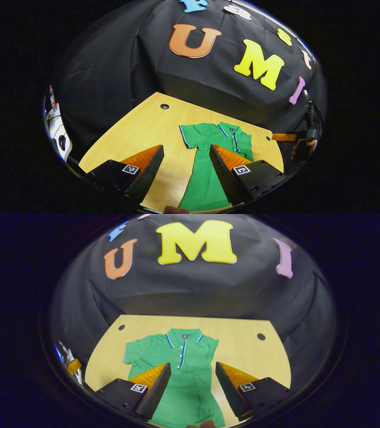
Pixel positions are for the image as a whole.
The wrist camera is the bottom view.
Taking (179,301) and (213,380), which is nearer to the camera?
(213,380)

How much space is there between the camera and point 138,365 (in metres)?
0.311

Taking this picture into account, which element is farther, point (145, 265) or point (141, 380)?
point (145, 265)

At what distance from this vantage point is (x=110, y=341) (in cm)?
41.4

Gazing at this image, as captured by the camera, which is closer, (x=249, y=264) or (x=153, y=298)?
(x=249, y=264)

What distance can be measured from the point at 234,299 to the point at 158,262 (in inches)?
16.63

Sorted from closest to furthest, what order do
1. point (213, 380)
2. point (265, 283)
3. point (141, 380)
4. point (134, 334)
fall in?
point (141, 380), point (213, 380), point (265, 283), point (134, 334)

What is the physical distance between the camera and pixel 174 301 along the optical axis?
0.487m

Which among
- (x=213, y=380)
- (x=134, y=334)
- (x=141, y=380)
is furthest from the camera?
(x=134, y=334)

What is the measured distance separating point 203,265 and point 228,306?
0.865 ft

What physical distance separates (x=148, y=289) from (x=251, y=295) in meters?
0.539

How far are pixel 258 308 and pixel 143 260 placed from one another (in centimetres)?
68.2

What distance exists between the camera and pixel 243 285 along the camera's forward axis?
357 millimetres

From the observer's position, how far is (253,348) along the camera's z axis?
35.4 cm

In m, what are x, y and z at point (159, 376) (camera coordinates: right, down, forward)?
(-0.038, 0.075, 0.097)

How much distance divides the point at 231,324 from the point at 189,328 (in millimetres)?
231

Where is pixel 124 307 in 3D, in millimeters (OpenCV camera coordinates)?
(-475, -131, 557)

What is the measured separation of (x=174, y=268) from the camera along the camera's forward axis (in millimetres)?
355

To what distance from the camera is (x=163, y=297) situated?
0.474 m

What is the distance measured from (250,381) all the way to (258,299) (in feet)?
1.580

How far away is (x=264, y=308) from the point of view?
42.2cm

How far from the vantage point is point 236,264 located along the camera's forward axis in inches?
11.59

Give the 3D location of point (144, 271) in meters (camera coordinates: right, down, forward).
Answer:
(-0.233, -0.294, 0.373)
